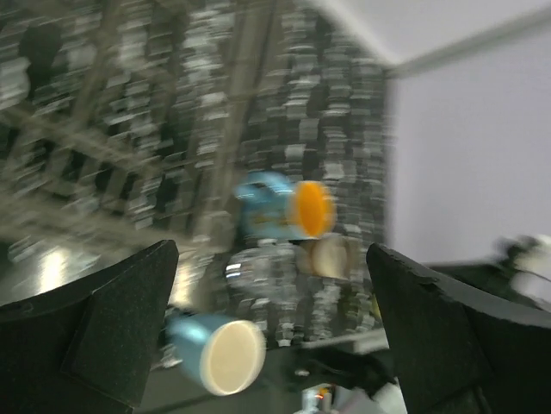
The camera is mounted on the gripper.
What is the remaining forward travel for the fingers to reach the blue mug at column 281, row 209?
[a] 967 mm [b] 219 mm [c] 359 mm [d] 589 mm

b

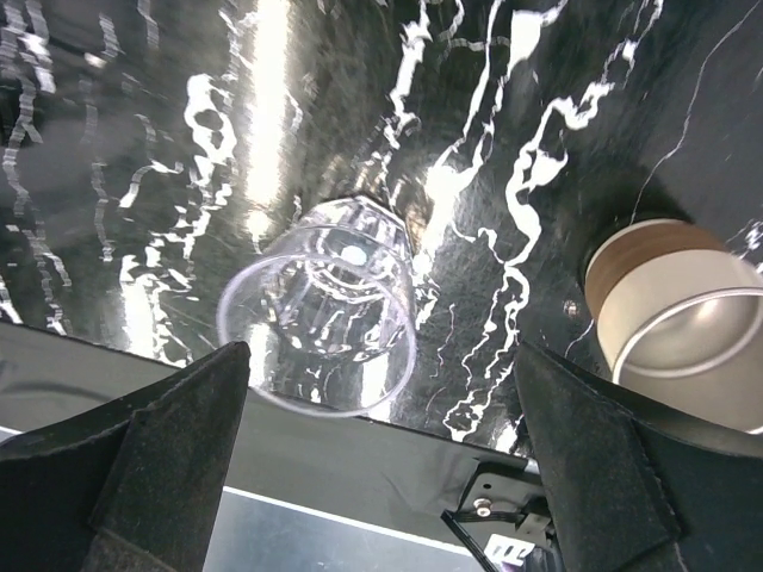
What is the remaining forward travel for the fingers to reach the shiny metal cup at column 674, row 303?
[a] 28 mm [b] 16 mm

a

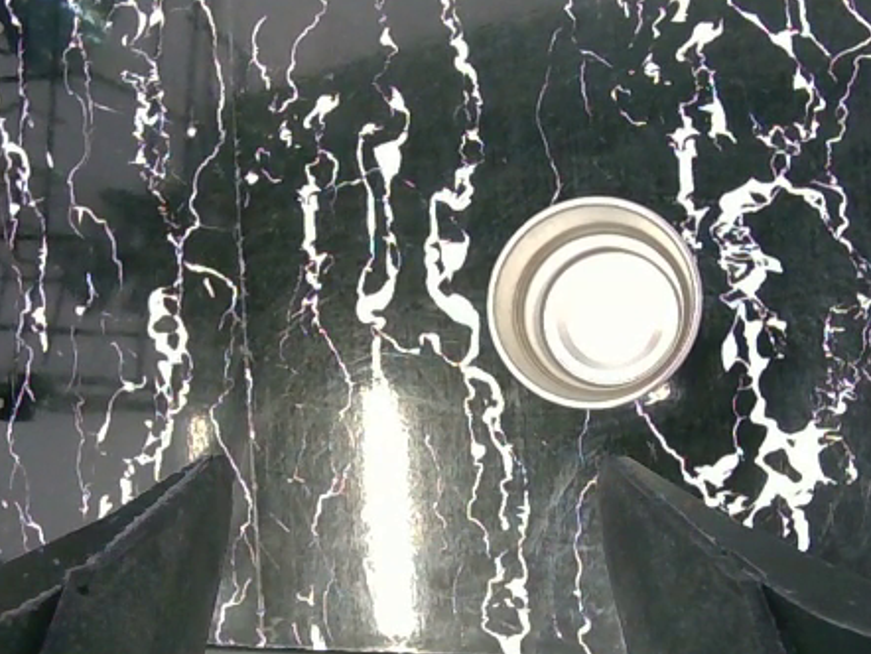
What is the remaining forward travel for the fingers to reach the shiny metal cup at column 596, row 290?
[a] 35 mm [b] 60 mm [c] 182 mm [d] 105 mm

c

